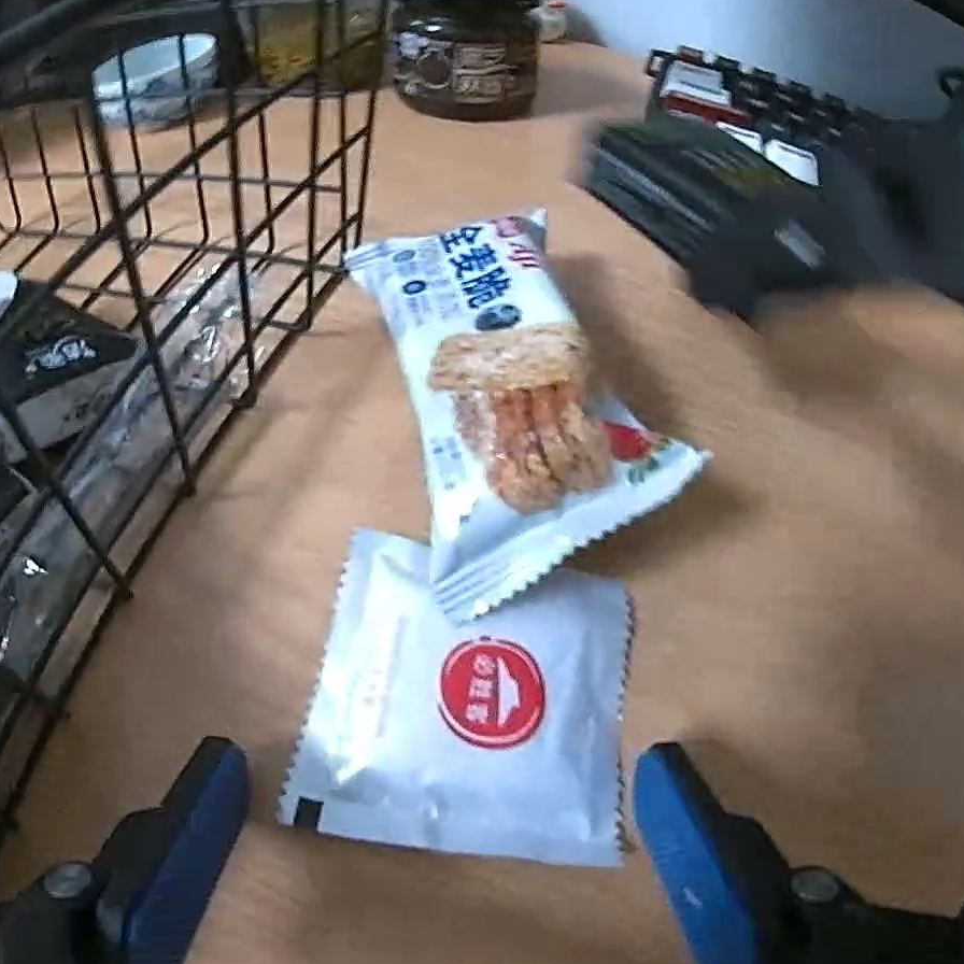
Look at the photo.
- What is the depth value of the tissue pack in cm? Tell me briefly.
- Around 11.4 centimeters.
- At what distance from the camera does the red round logo appear in cm? Tell me briefly.
- 12.5 centimeters.
- What's the actual width across the red round logo in cm? Answer in a sentence.
- That'd be about 2.1 centimeters.
- How far is the white cracker packet near (508, 401) away from the tissue pack near (703, 185) in cm? Tell me briefly.
- Around 6.5 centimeters.
